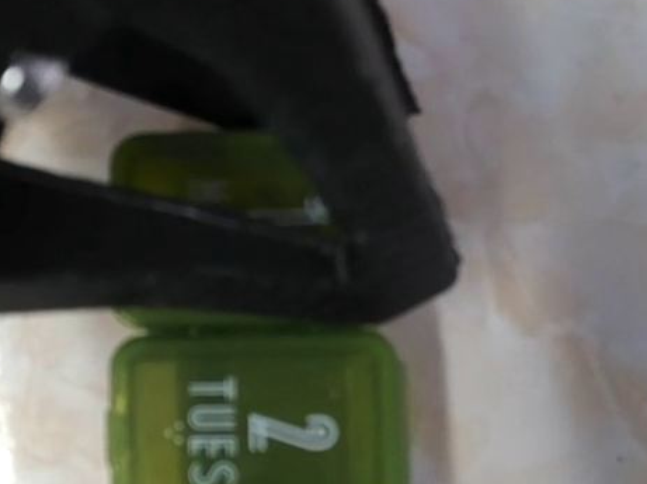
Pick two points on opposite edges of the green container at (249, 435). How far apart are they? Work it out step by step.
Actual size ≈ 4.1 cm
Edge pixels: (110, 441), (406, 430)
Size in the image = √((406 - 110)² + (441 - 430)²) = 296 px
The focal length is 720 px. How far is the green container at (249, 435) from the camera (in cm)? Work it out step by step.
Distance = focal length · actual size / size in the image = 720 · 4.1 / 296 = 10.0 cm
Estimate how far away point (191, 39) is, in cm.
4.4
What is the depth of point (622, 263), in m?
0.119
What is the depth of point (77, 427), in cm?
12.2
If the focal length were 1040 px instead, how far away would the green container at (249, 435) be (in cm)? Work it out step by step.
Distance = focal length · actual size / size in the image = 1040 · 4.1 / 296 = 14.4 cm
